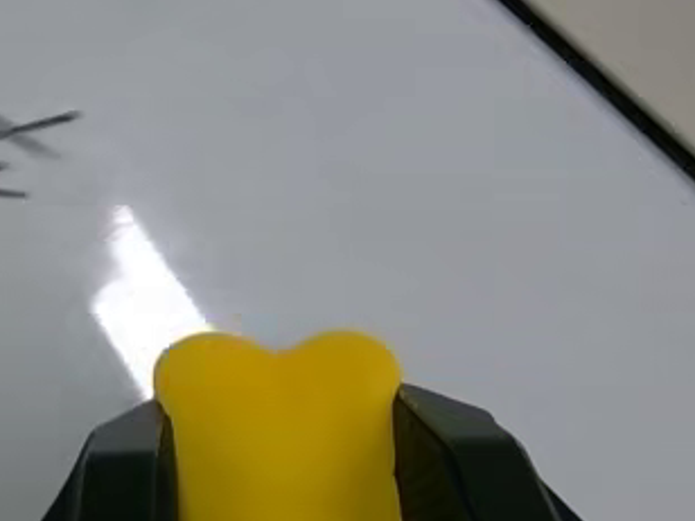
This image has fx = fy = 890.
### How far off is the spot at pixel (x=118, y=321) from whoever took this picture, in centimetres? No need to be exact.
Its depth is about 14 centimetres.

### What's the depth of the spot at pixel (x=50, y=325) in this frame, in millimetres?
The depth is 133 millimetres.

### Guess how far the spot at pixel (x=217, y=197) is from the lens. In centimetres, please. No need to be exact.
Approximately 15 centimetres.

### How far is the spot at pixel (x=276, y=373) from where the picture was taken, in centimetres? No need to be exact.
I'd estimate 10 centimetres.

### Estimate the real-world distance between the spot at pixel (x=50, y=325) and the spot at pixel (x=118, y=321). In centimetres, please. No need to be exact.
Roughly 1 centimetre in a straight line.

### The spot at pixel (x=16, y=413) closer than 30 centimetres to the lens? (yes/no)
Yes

